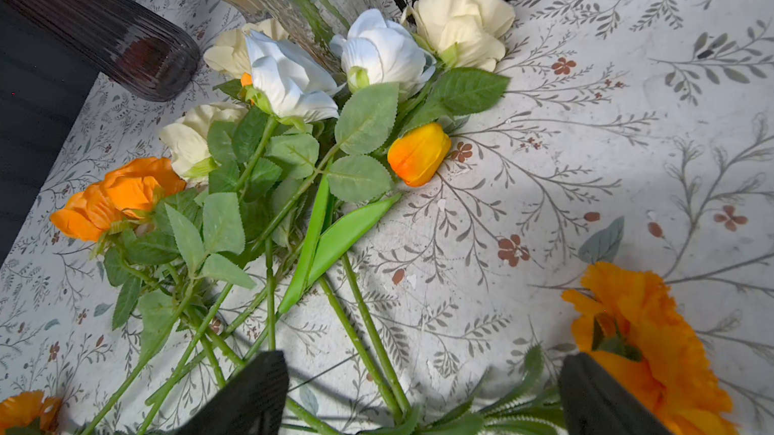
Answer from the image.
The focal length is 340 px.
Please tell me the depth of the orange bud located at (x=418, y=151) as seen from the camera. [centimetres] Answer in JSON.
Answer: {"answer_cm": 23.1}
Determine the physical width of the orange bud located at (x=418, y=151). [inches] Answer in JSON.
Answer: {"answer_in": 1.7}
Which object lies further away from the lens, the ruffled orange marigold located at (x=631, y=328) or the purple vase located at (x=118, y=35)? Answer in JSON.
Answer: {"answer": "purple vase"}
